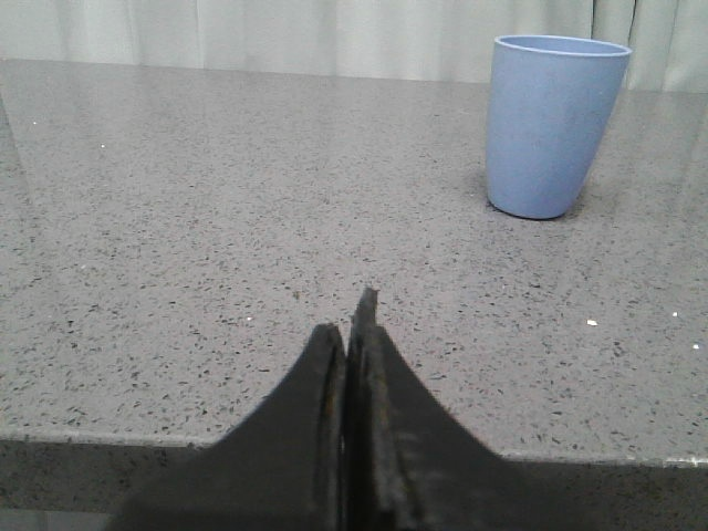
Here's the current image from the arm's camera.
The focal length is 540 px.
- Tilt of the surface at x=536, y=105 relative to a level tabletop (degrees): 83
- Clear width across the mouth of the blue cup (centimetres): 7.3
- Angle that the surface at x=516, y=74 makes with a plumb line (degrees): 3
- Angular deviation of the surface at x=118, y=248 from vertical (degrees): 90
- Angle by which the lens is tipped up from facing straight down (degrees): 60
